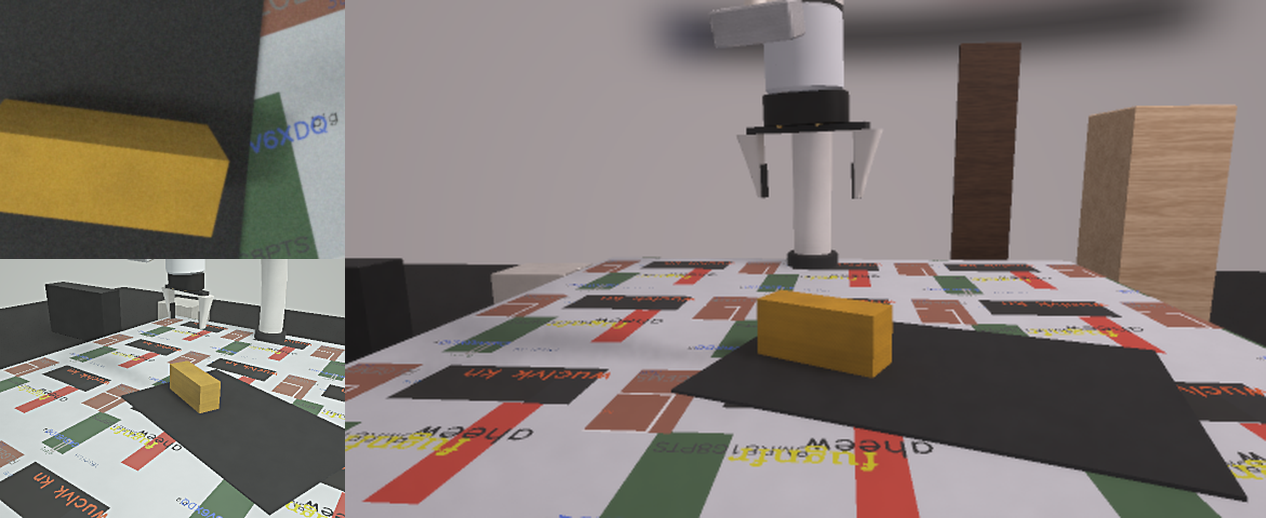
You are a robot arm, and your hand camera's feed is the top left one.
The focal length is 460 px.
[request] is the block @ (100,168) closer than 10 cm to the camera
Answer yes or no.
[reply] no
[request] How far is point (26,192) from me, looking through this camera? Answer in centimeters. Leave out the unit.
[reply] 21.3
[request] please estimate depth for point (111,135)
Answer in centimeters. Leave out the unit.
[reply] 22.4
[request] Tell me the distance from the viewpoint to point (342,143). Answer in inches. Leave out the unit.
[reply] 11.3
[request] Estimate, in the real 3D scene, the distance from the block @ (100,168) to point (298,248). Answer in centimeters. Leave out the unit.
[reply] 15.7
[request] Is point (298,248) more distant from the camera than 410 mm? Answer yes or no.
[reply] no
